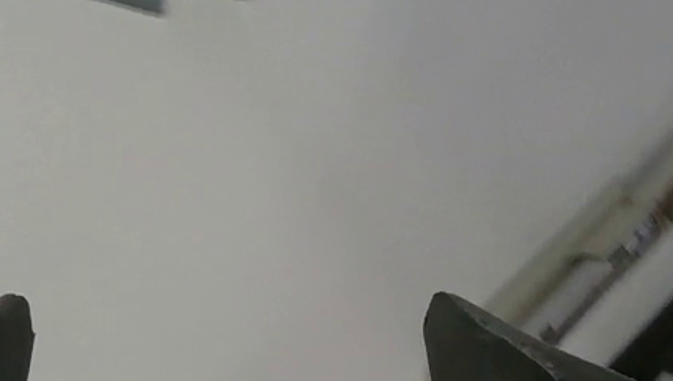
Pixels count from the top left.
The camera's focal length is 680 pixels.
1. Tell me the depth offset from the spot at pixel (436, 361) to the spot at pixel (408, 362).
21.2 cm.
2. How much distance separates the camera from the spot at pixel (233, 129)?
31.4 cm.
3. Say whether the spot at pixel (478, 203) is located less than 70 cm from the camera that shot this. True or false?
True.
